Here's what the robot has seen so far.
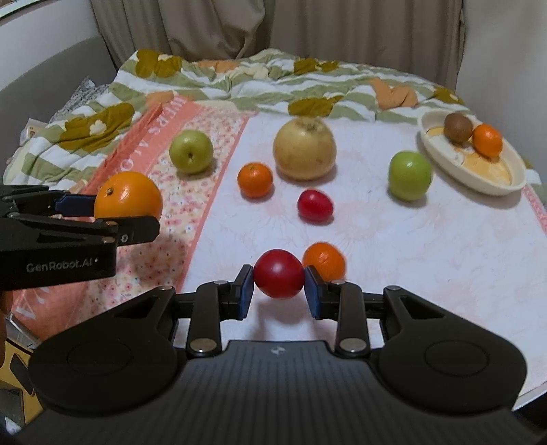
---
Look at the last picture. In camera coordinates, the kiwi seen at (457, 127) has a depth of thirty centimetres.
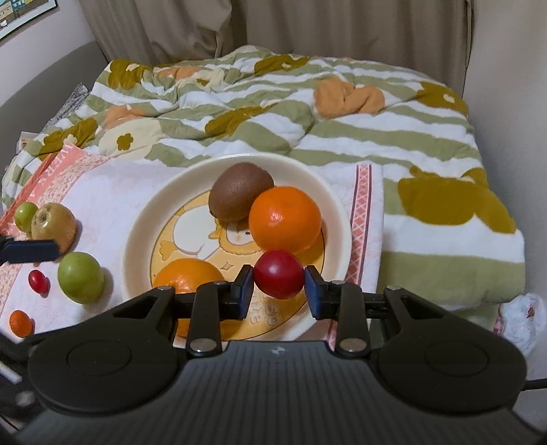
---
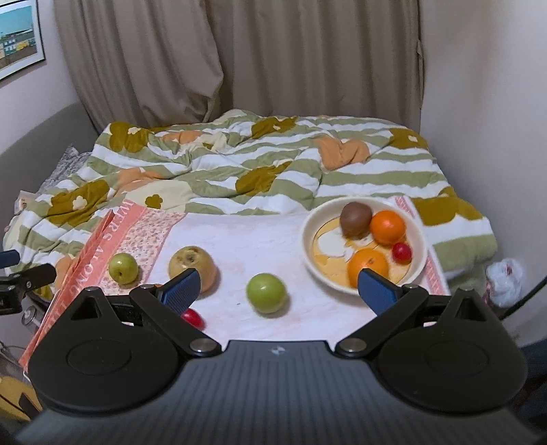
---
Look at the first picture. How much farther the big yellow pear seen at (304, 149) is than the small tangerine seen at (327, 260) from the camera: seven centimetres.
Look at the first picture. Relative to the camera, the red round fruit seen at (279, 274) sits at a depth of thirteen centimetres.
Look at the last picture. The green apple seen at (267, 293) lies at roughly thirty centimetres from the camera.
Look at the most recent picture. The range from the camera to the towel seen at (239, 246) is forty-two centimetres.
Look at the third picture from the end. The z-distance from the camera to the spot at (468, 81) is ninety-one centimetres.
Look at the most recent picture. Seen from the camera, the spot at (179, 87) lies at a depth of one hundred twenty-six centimetres.
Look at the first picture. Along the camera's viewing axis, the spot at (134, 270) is twenty-one centimetres out.
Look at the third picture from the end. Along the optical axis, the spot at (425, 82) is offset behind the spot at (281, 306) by seventy-eight centimetres.
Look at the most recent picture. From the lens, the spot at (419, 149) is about ninety-three centimetres away.
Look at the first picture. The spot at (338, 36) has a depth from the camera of one hundred fourteen centimetres.
